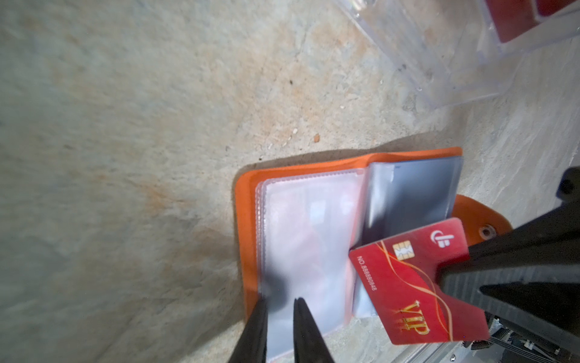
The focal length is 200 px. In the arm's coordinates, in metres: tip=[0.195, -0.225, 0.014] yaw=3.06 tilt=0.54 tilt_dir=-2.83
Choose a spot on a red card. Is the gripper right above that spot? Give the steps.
Red card: at (417, 283)
Where the gripper would land: (270, 300)
Gap right in the image ≈ 0.077 m
Gap up in the image ≈ -0.001 m
Image right, in the arm's axes = (cos(yaw), sin(yaw)) = (cos(3.06), sin(3.06)) = (-0.997, 0.082)
Image up, in the arm's axes = (-sin(yaw), cos(yaw)) = (-0.082, -0.997)
Move = gap right × image right + gap up × image up = 0.077 × (-0.997, 0.082) + (-0.001) × (-0.082, -0.997) = (-0.077, 0.007) m
Goal = tip + move = (0.195, -0.225) + (-0.077, 0.007) = (0.118, -0.218) m
Length of the move = √((-0.077)² + 0.007²) = 0.077 m
Lined up (within 0.02 m)? 0.077 ≥ 0.02, so no
